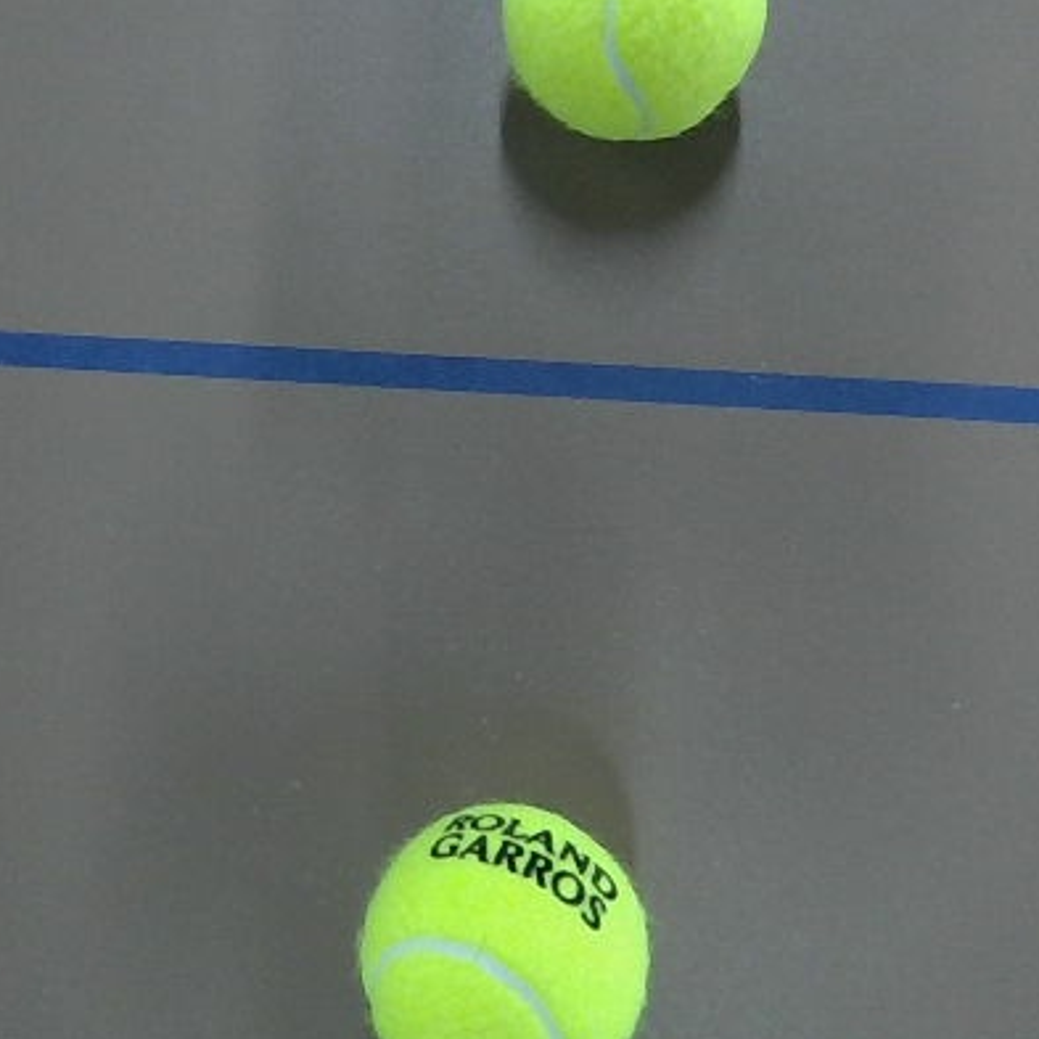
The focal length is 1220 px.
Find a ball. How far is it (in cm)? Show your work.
Position in the image: (503, 934)
Edges: (366, 927), (646, 927)
Apparent size = 646 - 366 = 280 px
Actual size ~ 6.6 cm
Distance = focal length * actual size / apparent size = 1220 * 6.6 / 280 = 28.8 cm
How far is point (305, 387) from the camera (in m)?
0.35
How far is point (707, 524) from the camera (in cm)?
34.0
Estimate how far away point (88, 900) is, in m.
0.34
